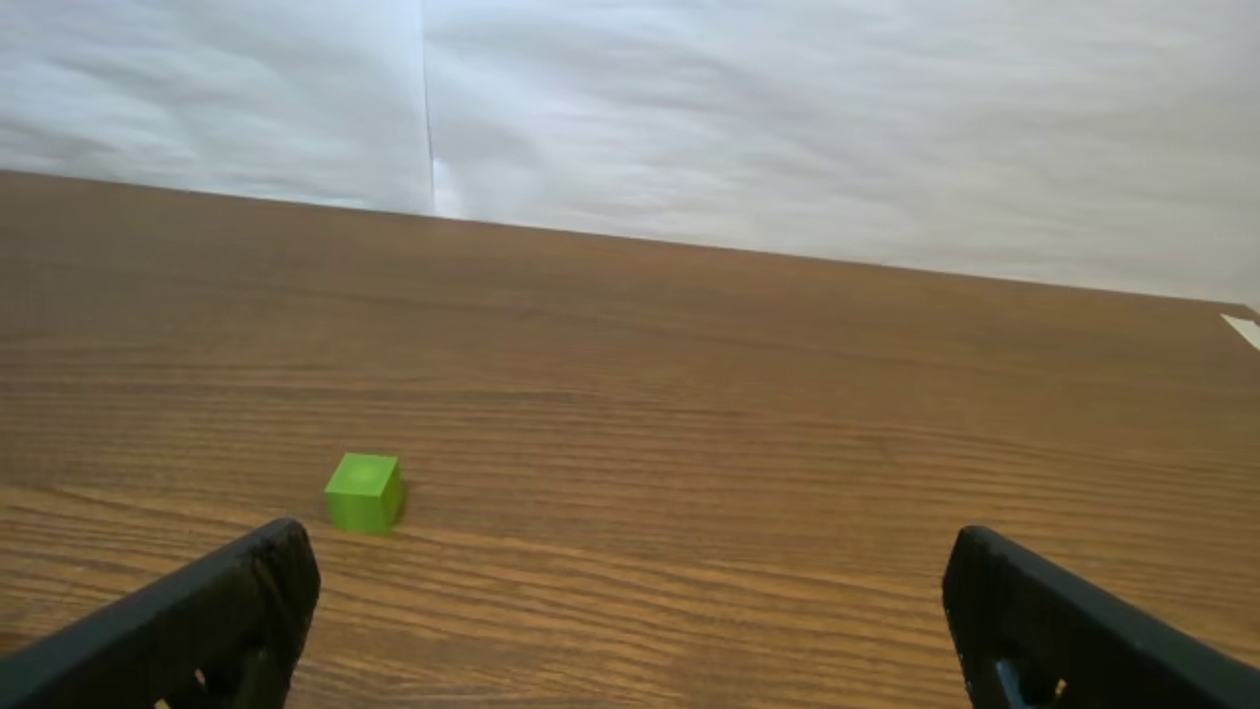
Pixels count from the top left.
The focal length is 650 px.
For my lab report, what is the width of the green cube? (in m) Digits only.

0.035

